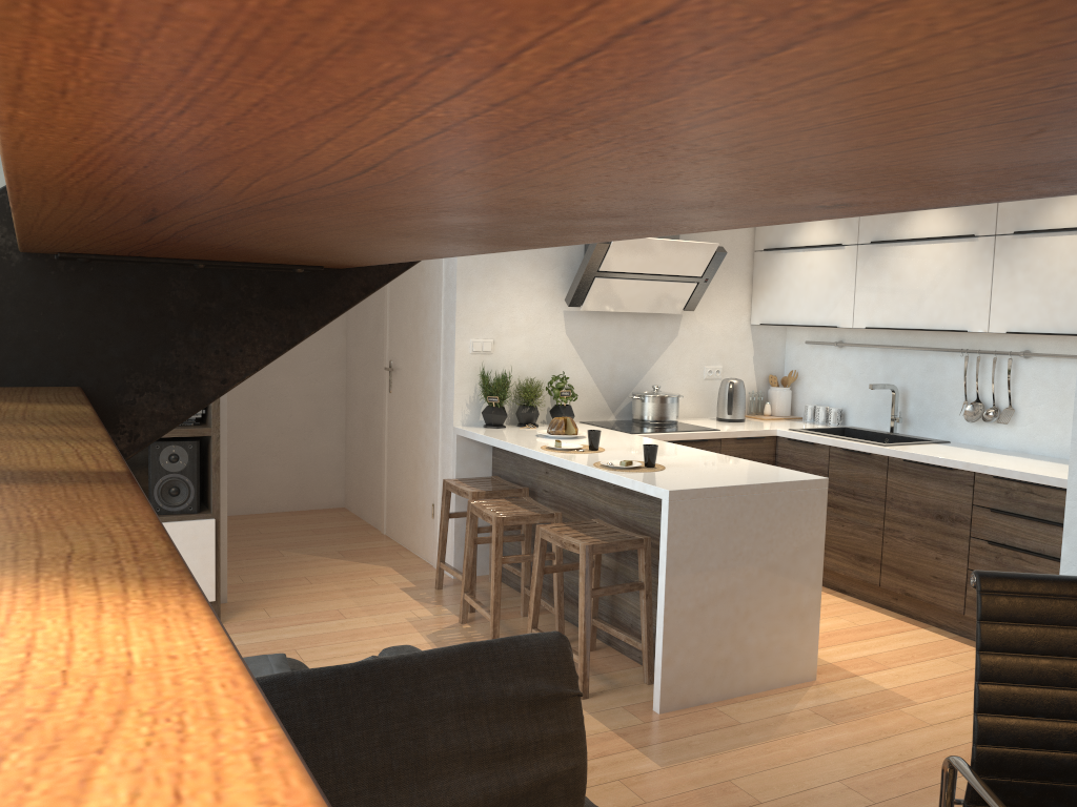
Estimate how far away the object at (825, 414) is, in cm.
586.9
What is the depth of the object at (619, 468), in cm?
393.1
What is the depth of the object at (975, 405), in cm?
489.3
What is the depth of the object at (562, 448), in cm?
439.1
